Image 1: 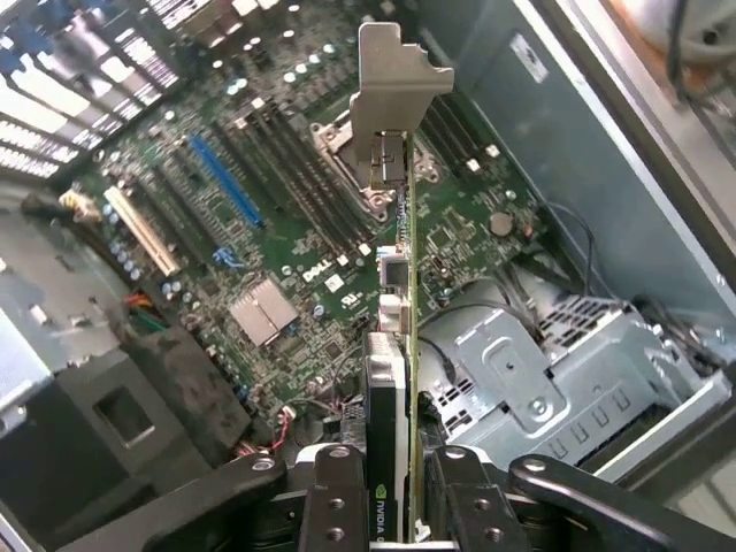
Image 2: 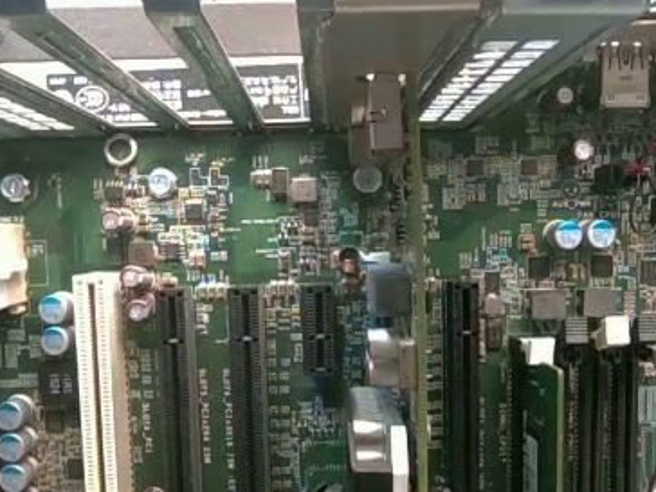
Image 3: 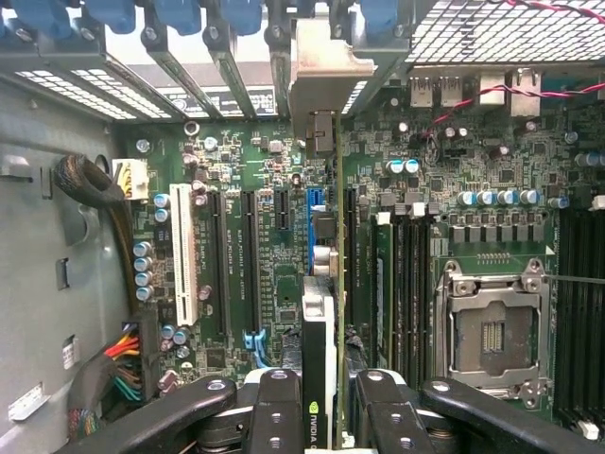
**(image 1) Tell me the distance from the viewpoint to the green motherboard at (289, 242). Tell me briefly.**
Around 39.0 cm.

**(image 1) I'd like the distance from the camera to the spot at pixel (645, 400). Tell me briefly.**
Approximately 32.0 cm.

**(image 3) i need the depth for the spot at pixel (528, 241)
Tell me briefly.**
That's 24.1 cm.

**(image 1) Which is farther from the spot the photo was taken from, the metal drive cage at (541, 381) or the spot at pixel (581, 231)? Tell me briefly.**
The spot at pixel (581, 231).

